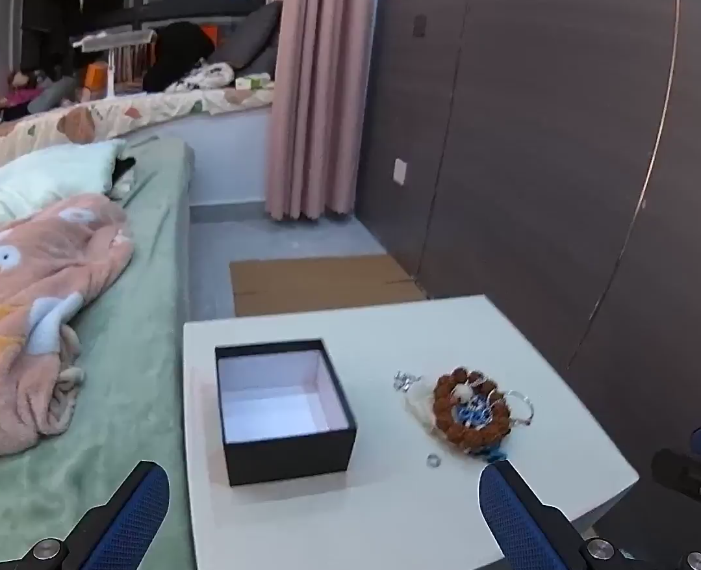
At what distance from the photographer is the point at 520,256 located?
98.7 cm

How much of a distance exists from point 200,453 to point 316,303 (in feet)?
3.42

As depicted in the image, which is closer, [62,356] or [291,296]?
[62,356]

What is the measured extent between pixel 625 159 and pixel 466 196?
1.888ft

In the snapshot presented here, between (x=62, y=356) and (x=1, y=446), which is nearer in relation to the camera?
(x=1, y=446)

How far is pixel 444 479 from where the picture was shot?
32.0 cm

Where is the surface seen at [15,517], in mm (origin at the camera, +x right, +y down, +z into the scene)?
(-287, 185, 206)

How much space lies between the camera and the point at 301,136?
1.66 meters

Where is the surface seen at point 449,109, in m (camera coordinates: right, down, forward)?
(0.330, -0.592, 1.219)

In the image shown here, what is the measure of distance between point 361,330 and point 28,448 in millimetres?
407

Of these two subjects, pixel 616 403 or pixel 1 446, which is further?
pixel 616 403

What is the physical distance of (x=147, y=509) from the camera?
8.3cm

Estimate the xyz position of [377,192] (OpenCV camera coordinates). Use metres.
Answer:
(0.124, -0.425, 1.804)

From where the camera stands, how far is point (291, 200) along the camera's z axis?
1.81m

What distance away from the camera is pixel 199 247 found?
64.29 inches

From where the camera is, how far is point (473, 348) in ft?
1.61

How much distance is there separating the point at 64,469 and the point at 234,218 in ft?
5.73

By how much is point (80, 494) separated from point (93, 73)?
1.88 meters

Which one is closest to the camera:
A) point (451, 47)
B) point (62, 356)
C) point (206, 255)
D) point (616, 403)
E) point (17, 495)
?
point (17, 495)

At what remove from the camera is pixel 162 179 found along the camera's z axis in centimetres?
101.4

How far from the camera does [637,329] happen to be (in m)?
0.65

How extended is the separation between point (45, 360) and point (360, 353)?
14.22 inches

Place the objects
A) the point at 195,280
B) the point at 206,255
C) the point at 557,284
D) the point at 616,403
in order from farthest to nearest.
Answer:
the point at 206,255
the point at 195,280
the point at 557,284
the point at 616,403
